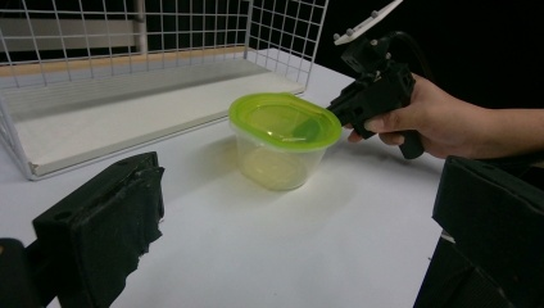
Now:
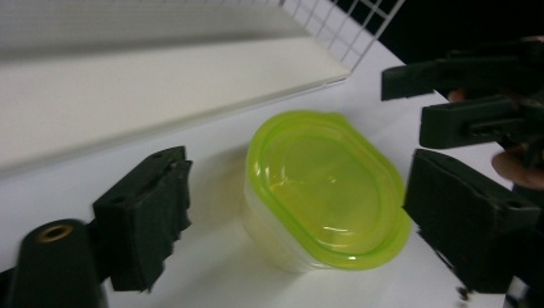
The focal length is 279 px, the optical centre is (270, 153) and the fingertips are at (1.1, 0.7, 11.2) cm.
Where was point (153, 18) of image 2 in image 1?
[156, 78]
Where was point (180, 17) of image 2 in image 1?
[174, 75]
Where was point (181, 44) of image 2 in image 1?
[178, 87]
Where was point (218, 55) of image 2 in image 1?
[205, 90]
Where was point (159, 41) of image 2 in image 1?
[163, 88]
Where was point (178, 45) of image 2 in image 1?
[176, 88]
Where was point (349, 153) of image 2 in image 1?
[296, 109]
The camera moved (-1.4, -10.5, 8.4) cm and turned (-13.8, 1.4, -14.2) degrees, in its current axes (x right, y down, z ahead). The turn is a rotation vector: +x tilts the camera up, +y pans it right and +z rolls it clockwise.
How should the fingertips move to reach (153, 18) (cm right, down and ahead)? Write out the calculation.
Same point in image 1: (156, 78)
Lens distortion: small
With the camera's turn undone = (156, 78) rotated by (13.8, -1.4, 14.2) degrees = (168, -33)
Disparity in y = -33 − 18 = -51 px
Pixels from centre = -33 − 153 = -186 px
Depth = (focal length × move down − pixels from centre × move ahead) / disparity = (279 × (-10.5) − (-186) × 8.4) / (-51) = (-2929.5 − (-1562.4)) / (-51) = -1367.1 / (-51) = 26.8 cm
Right of the camera ≈ -11.4 cm
Down from the camera ≈ -13.2 cm
Offset = (right, down, depth) − fingertips = (-11.4, -13.2, 26.8) − (1.1, 0.7, 11.2) = (-12.5, -13.9, 15.6) cm
If I closed now, would that point be between the fingertips? no
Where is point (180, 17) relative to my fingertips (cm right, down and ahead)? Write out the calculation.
Same point in image 1: (174, 75)
Lens distortion: small
With the camera's turn undone = (174, 75) rotated by (13.8, -1.4, 14.2) degrees = (189, -31)
Disparity in y = -31 − 17 = -48 px
Pixels from centre = -31 − 153 = -184 px
Depth = (focal length × move down − pixels from centre × move ahead) / disparity = (279 × (-10.5) − (-184) × 8.4) / (-48) = (-2929.5 − (-1545.6)) / (-48) = -1383.9 / (-48) = 28.8 cm
Right of the camera ≈ -9.4 cm
Down from the camera ≈ -14.2 cm
Offset = (right, down, depth) − fingertips = (-9.4, -14.2, 28.8) − (1.1, 0.7, 11.2) = (-10.5, -14.9, 17.6) cm
If I closed now, would that point be between the fingertips? no
